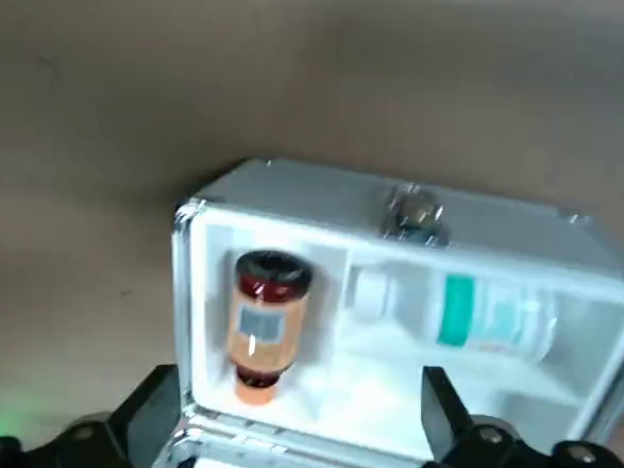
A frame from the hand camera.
The range from the camera to pixel <297, 429> is 27.2 centimeters.
The straight-line distance between pixel <235, 137> and pixel <20, 241> is 25.4 centimeters.
Measured from the camera, the closer of pixel <235, 137> and pixel <262, 419> is pixel <262, 419>.
The range from the camera to pixel <250, 197> is 23.2 centimeters.
Measured from the camera, pixel <172, 202> is 35.4 centimeters away.
Pixel <20, 241> sits deeper in the scene than pixel <214, 154>, by 7.8 centimeters.
The Euclidean distance from pixel <297, 429> to pixel <172, 202> measures 20.7 centimeters.
